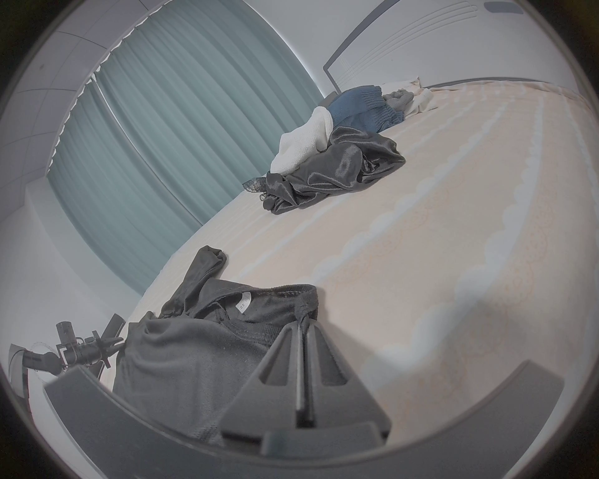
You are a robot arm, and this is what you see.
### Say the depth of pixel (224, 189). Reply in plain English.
142.4 centimetres from the camera.

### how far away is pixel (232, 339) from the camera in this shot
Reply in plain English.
I'd estimate 10.7 centimetres.

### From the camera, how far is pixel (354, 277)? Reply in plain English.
Maybe 9.9 centimetres.

